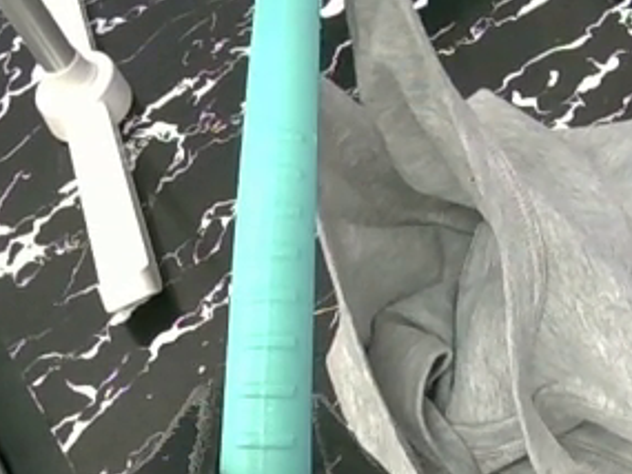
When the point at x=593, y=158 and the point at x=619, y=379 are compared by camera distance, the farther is the point at x=593, y=158.
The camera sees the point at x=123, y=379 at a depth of 0.44 meters.
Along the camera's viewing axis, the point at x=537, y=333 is 0.31 meters out.
